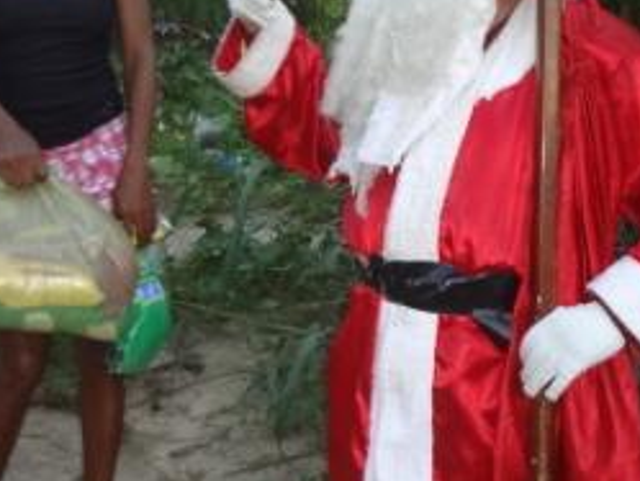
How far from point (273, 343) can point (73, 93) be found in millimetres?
1290

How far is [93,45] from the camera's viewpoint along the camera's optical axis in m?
2.38

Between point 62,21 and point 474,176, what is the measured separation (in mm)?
848

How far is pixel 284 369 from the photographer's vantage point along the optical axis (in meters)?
3.20

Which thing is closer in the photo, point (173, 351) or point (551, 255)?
point (551, 255)

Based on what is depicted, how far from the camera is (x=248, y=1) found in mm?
2151

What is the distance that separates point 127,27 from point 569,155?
3.06ft

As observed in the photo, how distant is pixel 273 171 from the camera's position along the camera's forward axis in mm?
3853

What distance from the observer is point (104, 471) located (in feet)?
8.24

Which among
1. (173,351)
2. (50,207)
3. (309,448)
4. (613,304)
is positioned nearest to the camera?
(613,304)

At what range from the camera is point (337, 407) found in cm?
213

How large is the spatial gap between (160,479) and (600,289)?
154 cm

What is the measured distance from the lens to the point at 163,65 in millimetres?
4123

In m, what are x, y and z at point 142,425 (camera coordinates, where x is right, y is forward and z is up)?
(-0.46, 3.29, -0.48)

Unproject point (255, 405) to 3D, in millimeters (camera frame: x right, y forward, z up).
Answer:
(-166, 3259, -423)

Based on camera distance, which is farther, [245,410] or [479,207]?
[245,410]

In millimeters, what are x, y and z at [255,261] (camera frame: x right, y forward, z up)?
(-189, 3704, -60)

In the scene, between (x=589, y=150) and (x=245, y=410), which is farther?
(x=245, y=410)

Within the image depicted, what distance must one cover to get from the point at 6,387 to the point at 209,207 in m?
1.67

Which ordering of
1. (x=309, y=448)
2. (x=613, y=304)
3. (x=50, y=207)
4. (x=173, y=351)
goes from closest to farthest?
1. (x=613, y=304)
2. (x=50, y=207)
3. (x=309, y=448)
4. (x=173, y=351)

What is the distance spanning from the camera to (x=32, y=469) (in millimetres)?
3022

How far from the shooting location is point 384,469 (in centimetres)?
199

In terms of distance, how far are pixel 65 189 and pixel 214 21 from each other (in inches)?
319
